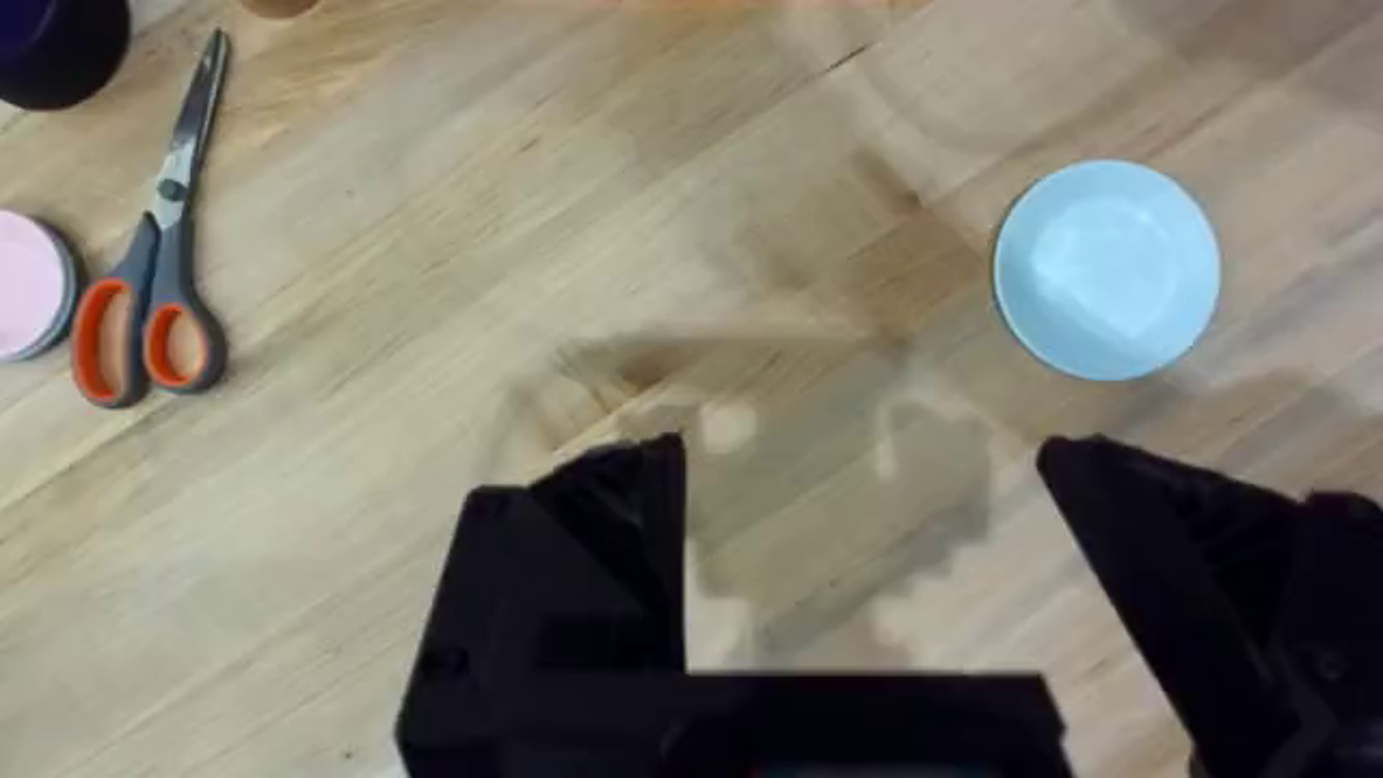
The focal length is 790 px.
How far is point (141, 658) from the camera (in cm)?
42.1
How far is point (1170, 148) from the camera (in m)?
0.417
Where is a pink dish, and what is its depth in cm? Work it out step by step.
Position in the image: (33, 282)
Opposite edges: (39, 221), (39, 353)
Span in the image = 353 - 221 = 132 px
Physical span ≈ 7.0 cm
Depth = focal length * physical span / span in the image = 790 * 7.0 / 132 = 41.9 cm
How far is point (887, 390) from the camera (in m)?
0.416
